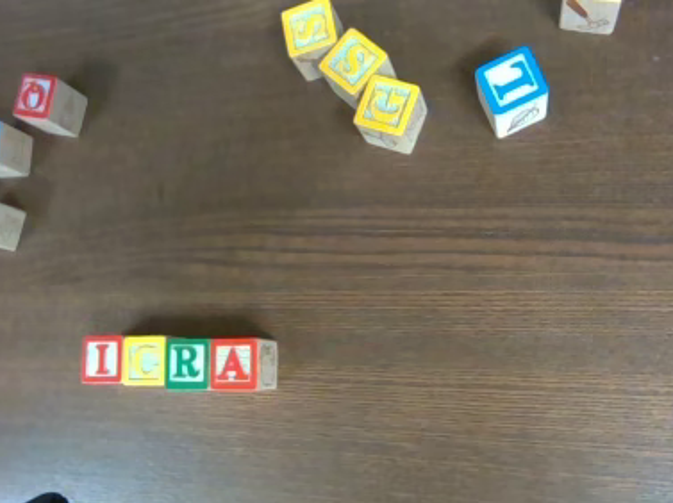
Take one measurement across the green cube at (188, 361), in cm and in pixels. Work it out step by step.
Physical span ≈ 3.0 cm
Edge pixels: (188, 339), (188, 389)
Apparent span = 389 − 339 = 50 px
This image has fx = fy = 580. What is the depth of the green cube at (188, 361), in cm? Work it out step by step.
Depth = focal length × physical span ÷ apparent span = 580 × 3.0 ÷ 50 = 34.8 cm
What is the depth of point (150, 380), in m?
0.35
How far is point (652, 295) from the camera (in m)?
0.31
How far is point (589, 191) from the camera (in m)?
0.32
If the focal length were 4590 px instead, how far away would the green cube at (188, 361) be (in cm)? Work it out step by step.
Depth = focal length × physical span ÷ apparent span = 4590 × 3.0 ÷ 50 = 275.4 cm
